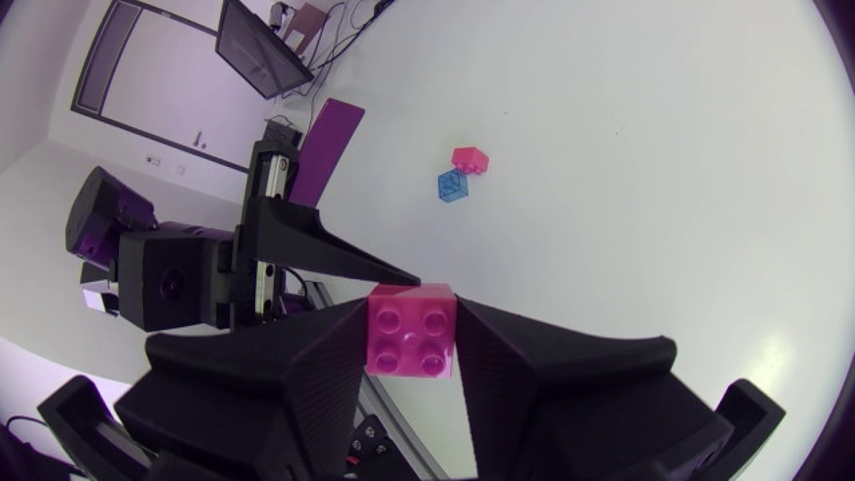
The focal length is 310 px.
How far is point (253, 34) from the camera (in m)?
0.666
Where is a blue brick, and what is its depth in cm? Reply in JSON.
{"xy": [452, 179], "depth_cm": 36.3}
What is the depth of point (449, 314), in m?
0.105
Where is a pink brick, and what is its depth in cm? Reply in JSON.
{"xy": [470, 159], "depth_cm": 33.4}
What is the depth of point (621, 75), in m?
0.251
